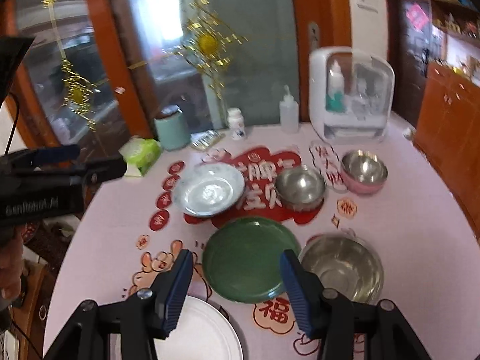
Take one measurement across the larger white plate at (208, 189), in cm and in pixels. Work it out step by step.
Actual size ≈ 17.8 cm
Opposite edges: (173, 201), (243, 178)
Apparent size = √((243 - 173)² + (201 - 178)²) = 74 px
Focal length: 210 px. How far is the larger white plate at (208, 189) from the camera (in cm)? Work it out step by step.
Depth = focal length · actual size / apparent size = 210 · 17.8 / 74 = 50.5 cm
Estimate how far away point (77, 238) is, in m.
0.471
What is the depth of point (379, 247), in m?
0.332
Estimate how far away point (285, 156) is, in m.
0.569
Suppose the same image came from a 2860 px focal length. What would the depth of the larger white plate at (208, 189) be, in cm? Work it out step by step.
Depth = focal length · actual size / apparent size = 2860 · 17.8 / 74 = 687.9 cm
